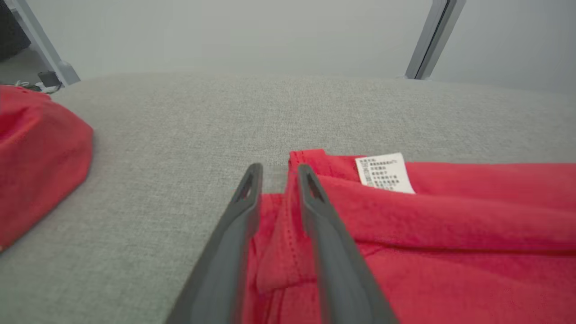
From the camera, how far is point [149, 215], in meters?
0.131

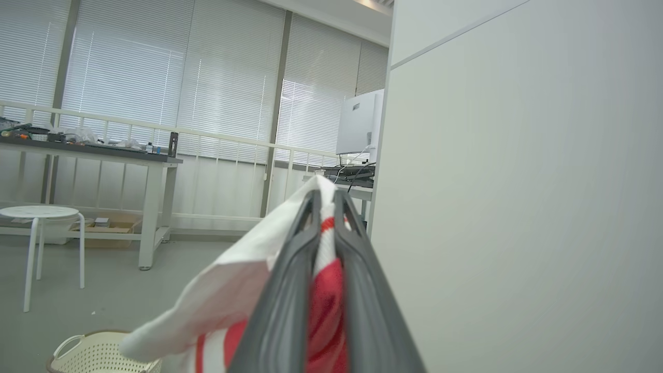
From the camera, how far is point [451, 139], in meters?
0.751

